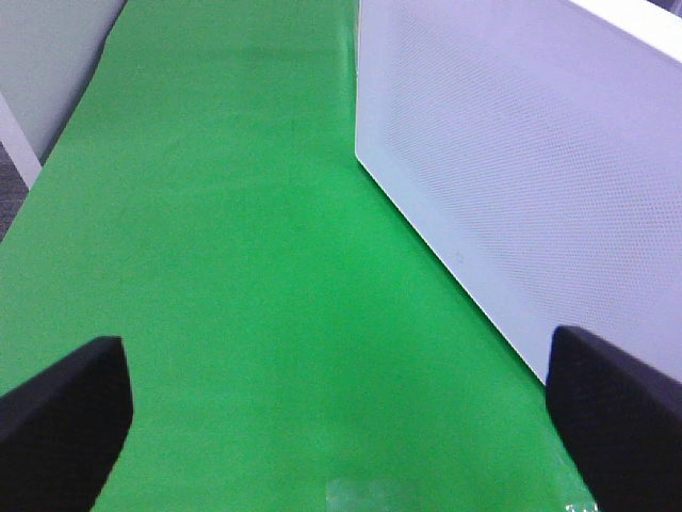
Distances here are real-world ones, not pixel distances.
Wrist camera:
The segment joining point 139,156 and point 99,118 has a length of 9.1 centimetres.
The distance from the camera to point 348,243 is 47.6 centimetres.
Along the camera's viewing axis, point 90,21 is 70.2 centimetres out.
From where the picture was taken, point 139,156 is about 56.3 centimetres away.
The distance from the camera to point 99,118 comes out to 60.9 centimetres.
